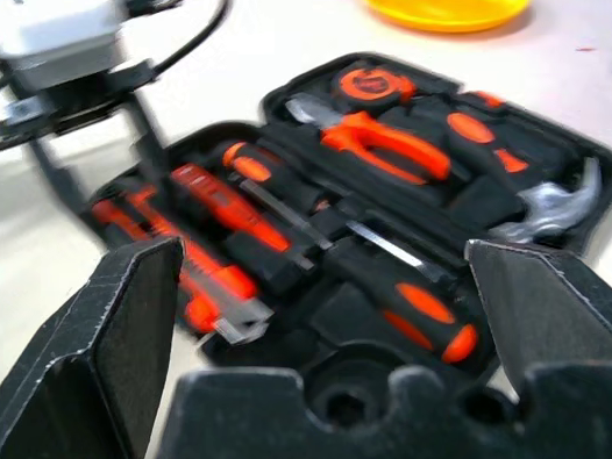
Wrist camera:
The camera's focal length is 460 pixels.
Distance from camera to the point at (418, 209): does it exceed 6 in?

Yes

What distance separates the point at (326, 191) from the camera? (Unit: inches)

11.7 in

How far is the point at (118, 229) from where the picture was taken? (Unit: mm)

268 mm

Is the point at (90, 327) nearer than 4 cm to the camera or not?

No

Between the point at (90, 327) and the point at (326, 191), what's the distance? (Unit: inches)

9.6 in

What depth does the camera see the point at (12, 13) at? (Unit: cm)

17.5 cm

